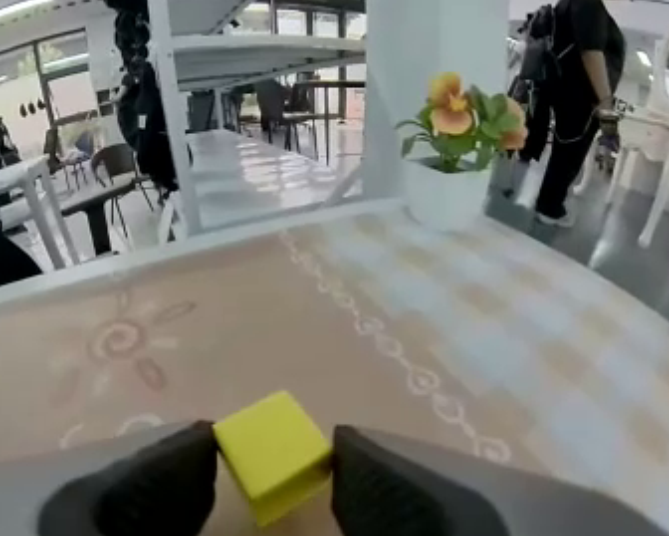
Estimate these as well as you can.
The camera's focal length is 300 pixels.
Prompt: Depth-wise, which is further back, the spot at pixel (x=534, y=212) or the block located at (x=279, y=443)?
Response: the spot at pixel (x=534, y=212)

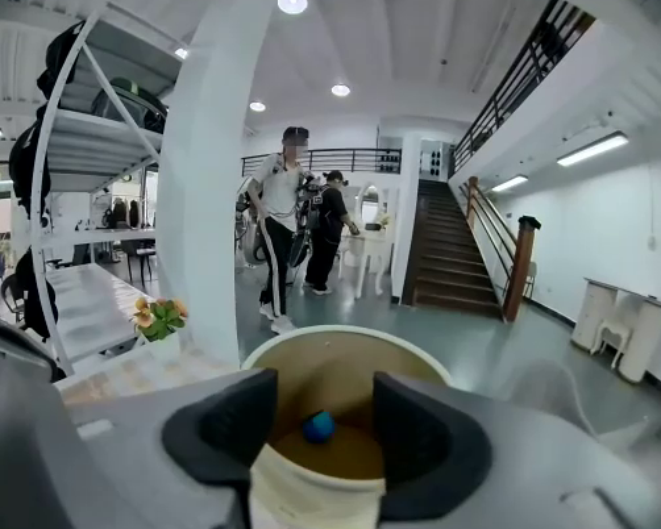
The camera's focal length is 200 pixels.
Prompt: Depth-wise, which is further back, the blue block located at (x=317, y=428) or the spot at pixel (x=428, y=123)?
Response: the spot at pixel (x=428, y=123)

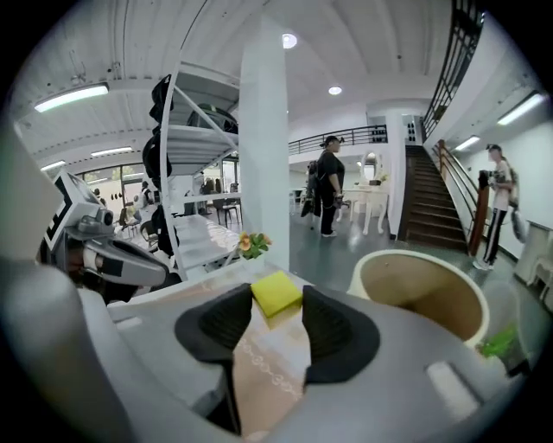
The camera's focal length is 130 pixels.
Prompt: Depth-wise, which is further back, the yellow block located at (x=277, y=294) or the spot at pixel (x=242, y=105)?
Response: the spot at pixel (x=242, y=105)

